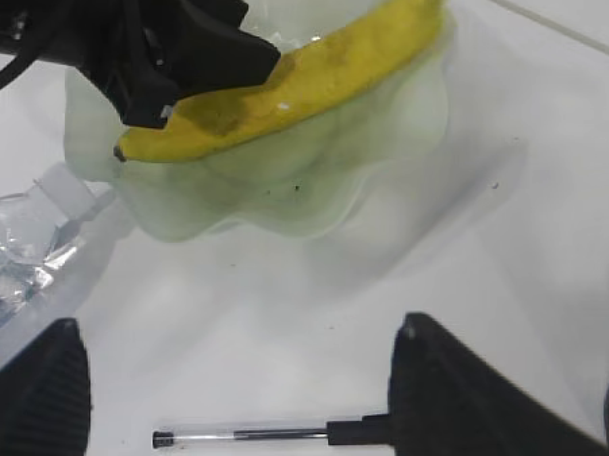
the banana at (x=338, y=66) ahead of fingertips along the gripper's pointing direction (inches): 10
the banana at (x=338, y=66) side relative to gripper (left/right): right
